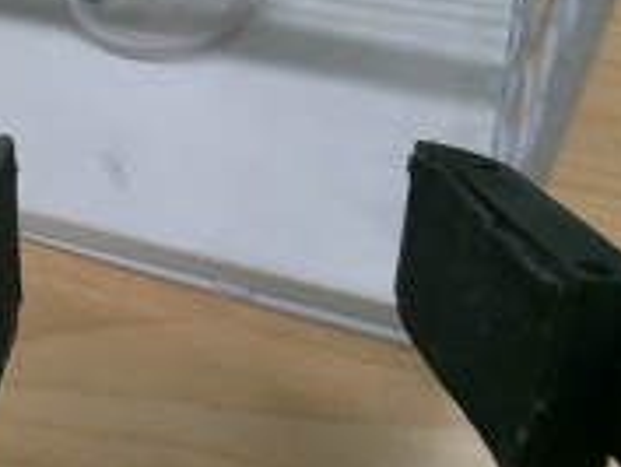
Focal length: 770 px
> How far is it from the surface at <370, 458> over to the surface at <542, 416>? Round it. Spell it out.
Four inches
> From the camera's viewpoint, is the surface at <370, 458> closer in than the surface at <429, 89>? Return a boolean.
True
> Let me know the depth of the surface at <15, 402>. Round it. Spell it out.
Seven inches
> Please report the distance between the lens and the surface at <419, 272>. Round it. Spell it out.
Four inches
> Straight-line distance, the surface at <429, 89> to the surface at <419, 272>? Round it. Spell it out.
Five inches
